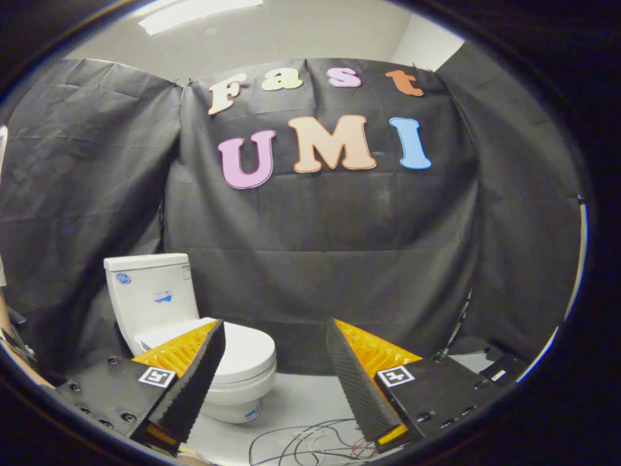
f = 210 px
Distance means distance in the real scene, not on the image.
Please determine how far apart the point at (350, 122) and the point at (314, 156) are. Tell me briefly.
Approximately 24 cm.
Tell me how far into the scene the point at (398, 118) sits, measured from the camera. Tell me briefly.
Depth: 75 cm.
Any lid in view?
Yes.
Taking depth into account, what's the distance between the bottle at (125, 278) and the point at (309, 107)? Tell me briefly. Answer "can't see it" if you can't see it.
can't see it
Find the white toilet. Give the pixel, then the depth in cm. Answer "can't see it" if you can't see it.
(225, 382), 34 cm
